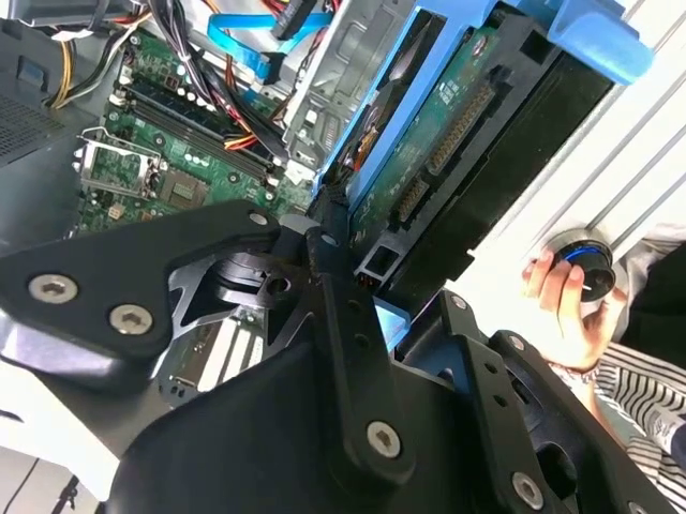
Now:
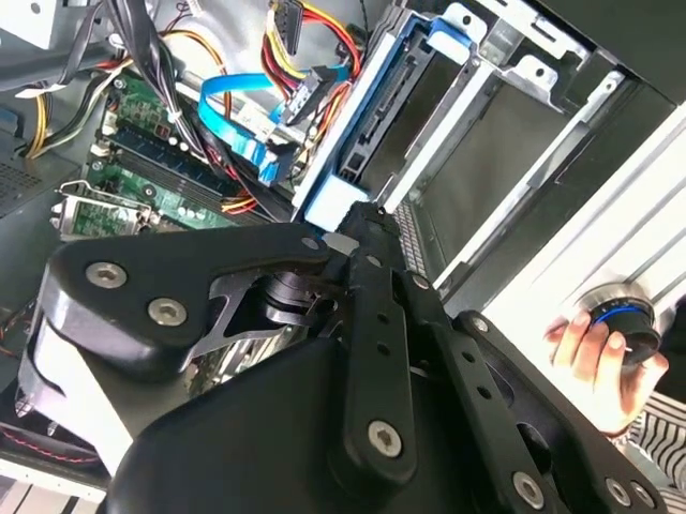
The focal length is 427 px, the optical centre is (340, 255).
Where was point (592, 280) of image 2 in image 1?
[557, 226]
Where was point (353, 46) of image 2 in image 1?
out of view
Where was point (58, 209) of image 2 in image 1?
[79, 154]
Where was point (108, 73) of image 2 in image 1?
[126, 28]
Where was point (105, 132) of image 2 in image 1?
[122, 82]
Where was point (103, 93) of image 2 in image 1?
[120, 48]
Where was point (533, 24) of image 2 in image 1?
out of view
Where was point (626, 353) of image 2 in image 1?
[587, 289]
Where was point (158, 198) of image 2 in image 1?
[167, 147]
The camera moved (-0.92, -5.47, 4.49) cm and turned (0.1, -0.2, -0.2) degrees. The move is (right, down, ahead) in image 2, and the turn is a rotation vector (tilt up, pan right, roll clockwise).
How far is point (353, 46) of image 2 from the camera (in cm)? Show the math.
Same point in image 1: out of view, so can't triangulate
Depth by eye ≈ 21.8 cm
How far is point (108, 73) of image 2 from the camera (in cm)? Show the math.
Same point in image 1: (126, 28)
Lens distortion: small
With the camera's turn undone = (126, 28) rotated by (-0.1, 0.2, 0.2) degrees = (129, 29)
Parallax in y = 29 − 73 = -44 px
Pixels from centre = 29 − 255 = -226 px
Depth = (focal length × move down − pixels from centre × move ahead) / parallax = (427 × (-5.47) − (-226) × 4.49) / (-44) = (-2335.69 − (-1014.74)) / (-44) = -1320.95 / (-44) = 30.0 cm
